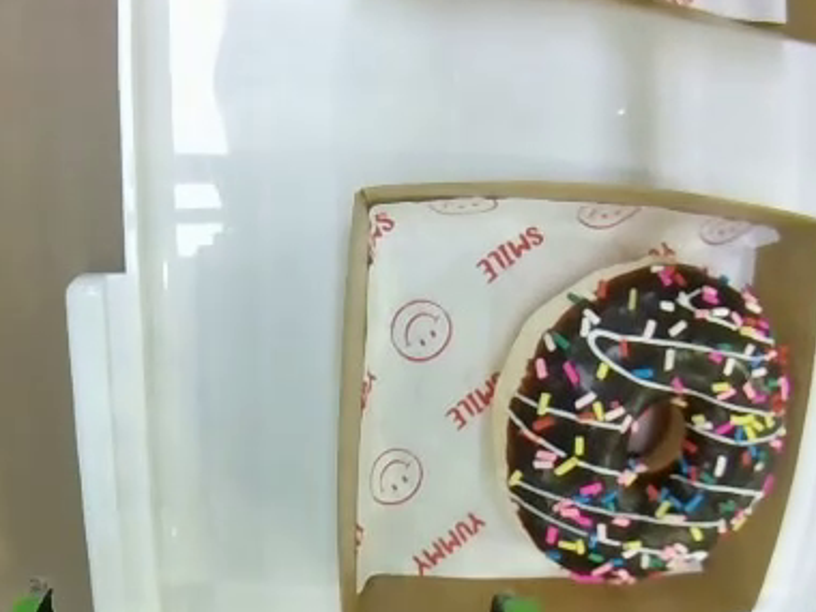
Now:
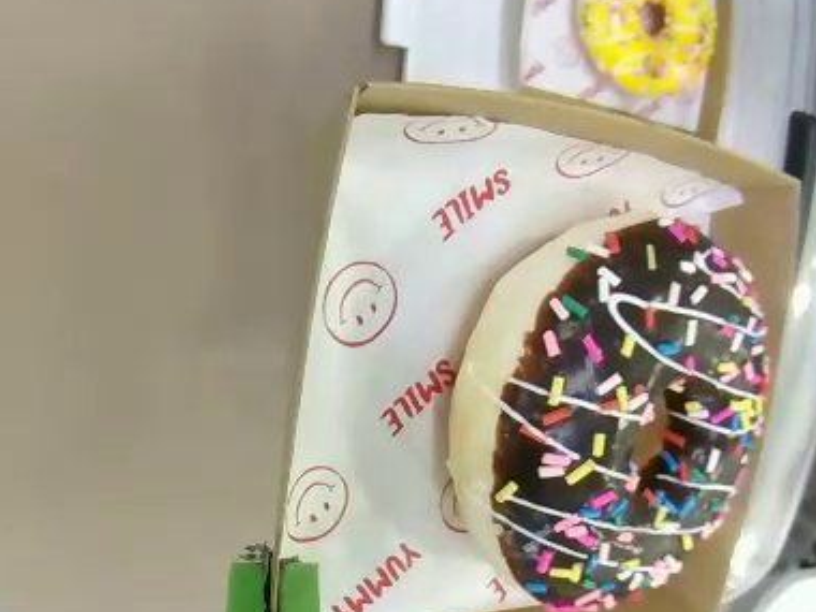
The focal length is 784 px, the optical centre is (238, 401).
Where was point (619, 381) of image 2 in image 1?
moved
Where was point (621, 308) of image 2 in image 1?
moved
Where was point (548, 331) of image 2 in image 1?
moved
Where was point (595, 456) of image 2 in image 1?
moved
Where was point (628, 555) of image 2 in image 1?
moved
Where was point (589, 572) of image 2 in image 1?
moved
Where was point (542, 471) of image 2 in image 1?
moved
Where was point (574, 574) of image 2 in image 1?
moved
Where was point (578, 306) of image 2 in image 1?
moved
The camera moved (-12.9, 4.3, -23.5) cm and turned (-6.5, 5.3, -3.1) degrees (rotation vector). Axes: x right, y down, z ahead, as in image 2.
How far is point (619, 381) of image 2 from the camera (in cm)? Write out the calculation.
Match in image 1: it moved, so can't triangulate
Depth ≈ 15.0 cm
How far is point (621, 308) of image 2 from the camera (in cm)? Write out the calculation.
Match in image 1: it moved, so can't triangulate
Depth ≈ 14.9 cm
